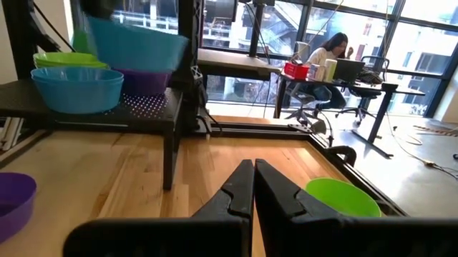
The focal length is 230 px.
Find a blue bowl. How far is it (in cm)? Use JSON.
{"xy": [74, 97], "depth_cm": 32.1}
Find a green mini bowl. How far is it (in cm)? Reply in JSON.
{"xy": [344, 197], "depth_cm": 42.5}
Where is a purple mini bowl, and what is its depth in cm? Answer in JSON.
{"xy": [18, 185], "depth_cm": 33.4}
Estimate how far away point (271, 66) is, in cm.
120.4
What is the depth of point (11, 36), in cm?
46.4
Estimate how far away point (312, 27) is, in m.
3.43
